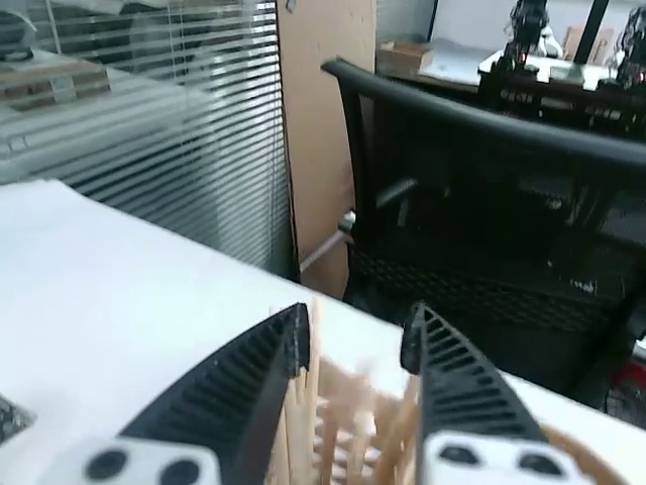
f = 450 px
Of the spot at pixel column 49, row 168 and the spot at pixel column 257, row 314, nearest the camera position is the spot at pixel column 257, row 314.
Measured from the camera, the spot at pixel column 226, row 414 is 3.5 inches away.
Taking depth into account, the spot at pixel column 226, row 414 and the spot at pixel column 49, row 168 are 29.1 inches apart.
The estimated depth of the spot at pixel column 442, row 290 from the camera is 26.7 inches.
From the lens, the spot at pixel column 253, row 309 is about 17.4 inches away.
Of the spot at pixel column 139, row 202 and the spot at pixel column 146, row 437, the one farther from the camera is the spot at pixel column 139, row 202.
